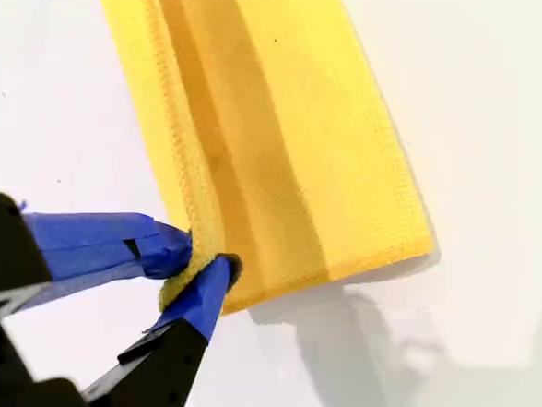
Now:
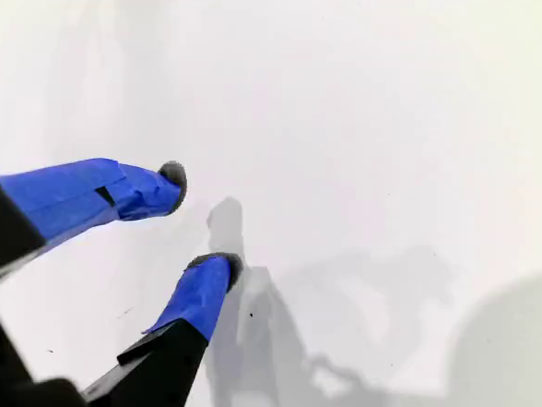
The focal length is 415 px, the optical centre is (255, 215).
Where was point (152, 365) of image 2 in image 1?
on the gripper
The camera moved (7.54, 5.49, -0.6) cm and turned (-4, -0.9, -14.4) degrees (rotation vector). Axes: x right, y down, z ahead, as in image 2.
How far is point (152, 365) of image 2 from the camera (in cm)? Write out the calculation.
In image 1: it moves with the camera, so can't triangulate
Depth ≈ 8.7 cm
